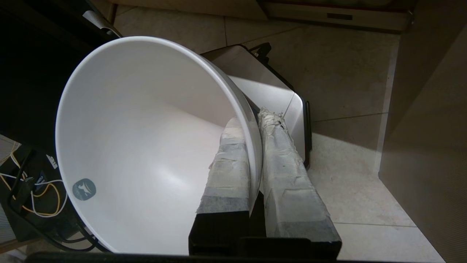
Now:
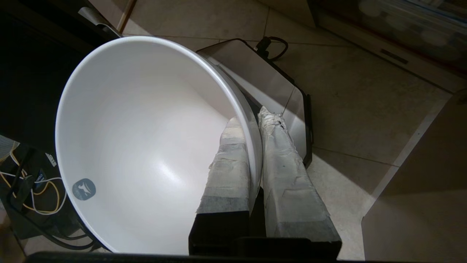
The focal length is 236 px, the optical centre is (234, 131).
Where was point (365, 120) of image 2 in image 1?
[339, 83]
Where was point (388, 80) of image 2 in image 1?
[344, 42]
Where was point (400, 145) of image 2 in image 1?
[377, 93]
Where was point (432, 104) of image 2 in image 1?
[389, 48]
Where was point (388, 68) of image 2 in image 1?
[341, 32]
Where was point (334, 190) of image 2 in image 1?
[334, 157]
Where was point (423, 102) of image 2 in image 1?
[381, 49]
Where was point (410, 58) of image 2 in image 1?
[354, 13]
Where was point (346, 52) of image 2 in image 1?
[301, 32]
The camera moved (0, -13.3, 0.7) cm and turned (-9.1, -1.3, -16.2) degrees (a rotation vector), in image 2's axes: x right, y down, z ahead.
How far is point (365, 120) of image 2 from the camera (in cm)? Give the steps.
Match in image 1: (339, 83)
Lens distortion: small
With the camera's turn undone = (339, 83) rotated by (9.1, 1.3, 16.2) degrees = (364, 76)
Parallax in y = 76 − 120 = -44 px
Pixels from centre = 76 − 131 = -55 px
Depth = (focal length × move down − pixels from centre × move ahead) ÷ parallax = (236 × (-13.3) − (-55) × 0.7) ÷ (-44) = (-3138.8 − (-38.5)) ÷ (-44) = -3100.3 ÷ (-44) = 70.5 cm
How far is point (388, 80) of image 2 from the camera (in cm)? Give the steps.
Match in image 1: (344, 42)
Lens distortion: small
With the camera's turn undone = (344, 42) rotated by (9.1, 1.3, 16.2) degrees = (386, 34)
Parallax in y = 34 − 80 = -46 px
Pixels from centre = 34 − 131 = -97 px
Depth = (focal length × move down − pixels from centre × move ahead) ÷ parallax = (236 × (-13.3) − (-97) × 0.7) ÷ (-46) = (-3138.8 − (-67.9)) ÷ (-46) = -3070.9 ÷ (-46) = 66.8 cm
